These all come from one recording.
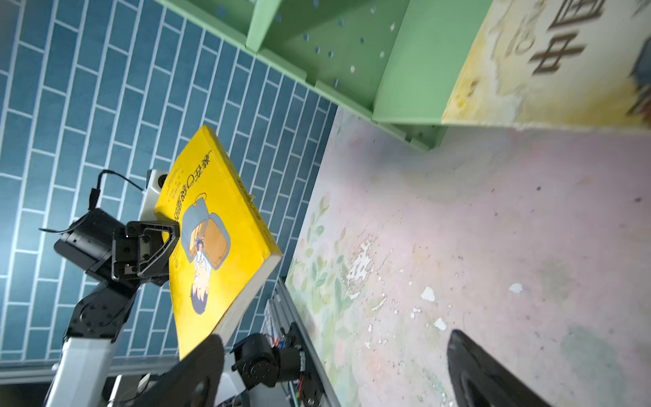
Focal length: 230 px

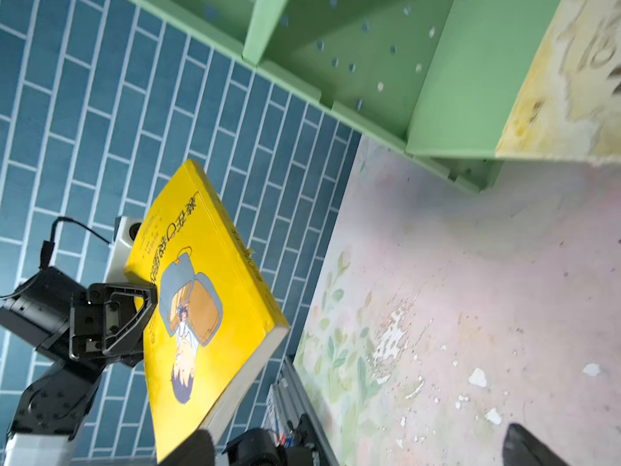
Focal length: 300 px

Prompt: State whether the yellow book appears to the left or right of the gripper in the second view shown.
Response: left

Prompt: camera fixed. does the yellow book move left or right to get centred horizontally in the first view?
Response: right

